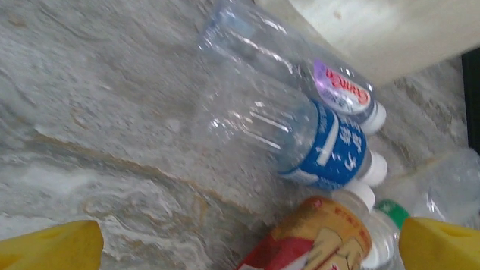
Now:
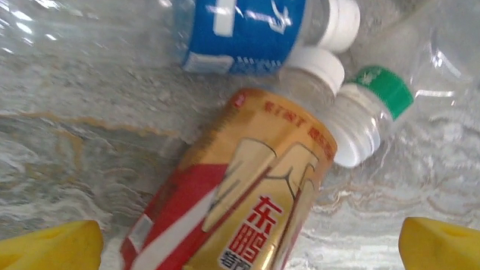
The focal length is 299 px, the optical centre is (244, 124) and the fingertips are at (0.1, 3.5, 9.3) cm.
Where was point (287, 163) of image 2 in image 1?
[347, 248]
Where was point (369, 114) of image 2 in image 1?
[388, 232]
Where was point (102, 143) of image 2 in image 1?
[217, 210]
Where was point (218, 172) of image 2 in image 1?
[308, 243]
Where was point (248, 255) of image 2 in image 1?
out of view
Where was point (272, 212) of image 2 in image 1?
out of view
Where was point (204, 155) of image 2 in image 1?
[297, 231]
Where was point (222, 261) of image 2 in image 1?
out of view
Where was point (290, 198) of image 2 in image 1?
out of view
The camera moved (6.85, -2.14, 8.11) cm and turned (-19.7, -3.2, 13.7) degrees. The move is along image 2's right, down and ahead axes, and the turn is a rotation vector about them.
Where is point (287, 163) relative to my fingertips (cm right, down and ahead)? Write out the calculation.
Same point in image 1: (347, 248)
Lens distortion: small
Without the rotation = (347, 248) rotated by (19.7, 3.2, -13.7) degrees = (372, 113)
Disparity in x = 372 − 287 = 85 px
Pixels from centre = 372 − 244 = 128 px
Depth = (focal length × move right − pixels from centre × move ahead) ÷ disparity = (299 × 6.85 − 128 × 8.11) ÷ 85 = (2048.15 − 1038.08) ÷ 85 = 1010.07 ÷ 85 = 11.9 cm
Right of the camera = (x − centre x) × depth ÷ focal length = (287 − 244) × 11.9 ÷ 299 = 1.7 cm
Down from the camera = (y − centre y) × depth ÷ focal length = (163 − 124) × 11.9 ÷ 299 = 1.6 cm
Offset = (right, down, depth) − fingertips = (1.7, 1.6, 11.9) − (0.1, 3.5, 9.3) = (1.6, -1.9, 2.6) cm
If I closed now, would that point be between the fingertips? no
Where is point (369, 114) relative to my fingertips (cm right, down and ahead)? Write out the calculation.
Same point in image 1: (388, 232)
Lens distortion: small
Without the rotation = (388, 232) rotated by (19.7, 3.2, -13.7) degrees = (412, 89)
Disparity in x = 412 − 369 = 43 px
Pixels from centre = 412 − 244 = 168 px
Depth = (focal length × move right − pixels from centre × move ahead) ÷ disparity = (299 × 6.85 − 168 × 8.11) ÷ 43 = (2048.15 − 1362.48) ÷ 43 = 685.67 ÷ 43 = 15.9 cm
Right of the camera = (x − centre x) × depth ÷ focal length = (369 − 244) × 15.9 ÷ 299 = 6.6 cm
Down from the camera = (y − centre y) × depth ÷ focal length = (114 − 124) × 15.9 ÷ 299 = -0.5 cm
Offset = (right, down, depth) − fingertips = (6.6, -0.5, 15.9) − (0.1, 3.5, 9.3) = (6.5, -4.0, 6.6) cm
If I closed now, would that point be between the fingertips? no
